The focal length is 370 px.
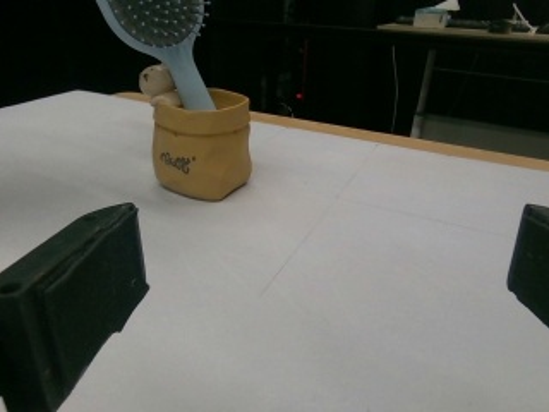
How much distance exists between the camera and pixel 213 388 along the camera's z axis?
0.546 feet

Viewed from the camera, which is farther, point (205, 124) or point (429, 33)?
point (429, 33)

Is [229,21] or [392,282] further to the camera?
[229,21]

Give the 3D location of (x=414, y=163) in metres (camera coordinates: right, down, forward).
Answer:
(0.147, -0.044, 0.384)

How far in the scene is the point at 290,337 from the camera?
0.626 ft

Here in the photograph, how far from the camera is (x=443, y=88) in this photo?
1548 mm

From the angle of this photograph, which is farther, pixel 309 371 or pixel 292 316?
pixel 292 316

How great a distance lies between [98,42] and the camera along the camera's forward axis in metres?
1.355

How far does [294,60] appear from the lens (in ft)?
6.531

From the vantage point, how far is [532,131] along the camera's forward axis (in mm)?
1433

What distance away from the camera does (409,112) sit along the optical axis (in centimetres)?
161.3

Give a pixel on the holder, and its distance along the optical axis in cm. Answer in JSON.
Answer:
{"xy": [199, 145], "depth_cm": 28.8}

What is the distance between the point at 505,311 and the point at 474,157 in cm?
28.2

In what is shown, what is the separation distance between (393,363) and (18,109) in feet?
1.939

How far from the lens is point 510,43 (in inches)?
35.87

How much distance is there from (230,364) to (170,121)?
18.6cm

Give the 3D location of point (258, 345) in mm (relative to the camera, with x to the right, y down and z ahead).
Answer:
(-8, 70, 186)

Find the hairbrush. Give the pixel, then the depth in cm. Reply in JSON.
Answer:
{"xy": [160, 35], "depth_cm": 26.1}

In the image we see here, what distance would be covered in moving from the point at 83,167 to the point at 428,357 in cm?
34.4
